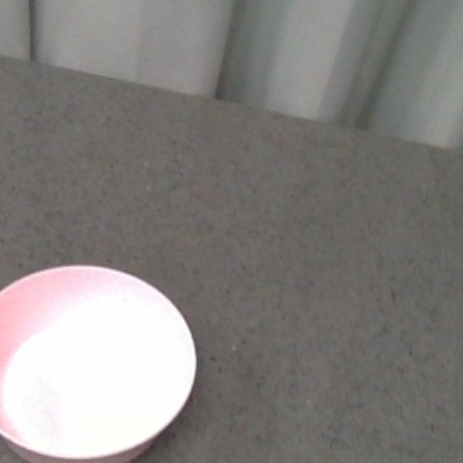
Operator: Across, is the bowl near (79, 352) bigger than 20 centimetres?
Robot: Nope
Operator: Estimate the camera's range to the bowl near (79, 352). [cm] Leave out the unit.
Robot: 41
